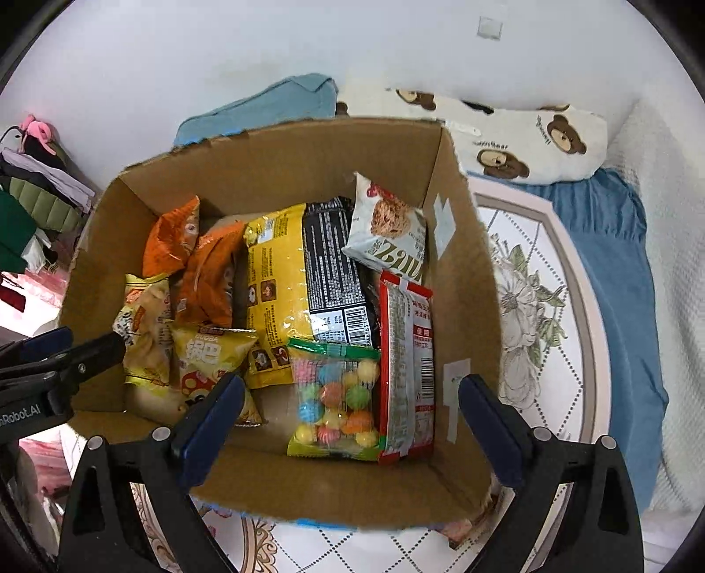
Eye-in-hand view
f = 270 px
### I'm wondering how far the pale yellow egg-biscuit bag @ (145, 335) is from the black pack @ (334, 273). [m]
Somewhere around 0.204 m.

### the depth at the red-and-white packet @ (407, 366), in m?
Approximately 0.206 m.

### Looking at this photo, would you say the open cardboard box @ (458, 273) is nearer to the camera than the pale yellow egg-biscuit bag @ (145, 335)?
yes

### Is the candy bag @ (334, 397) less than 0.44 m out from the lens?
yes

### Identify whichever of the black pack @ (334, 273) and the bear-print pillow @ (520, 132) lies farther from the camera.
the bear-print pillow

### For my depth test, please say which of the spot at pixel (252, 458) and the spot at pixel (157, 264) is the farther object.
the spot at pixel (157, 264)

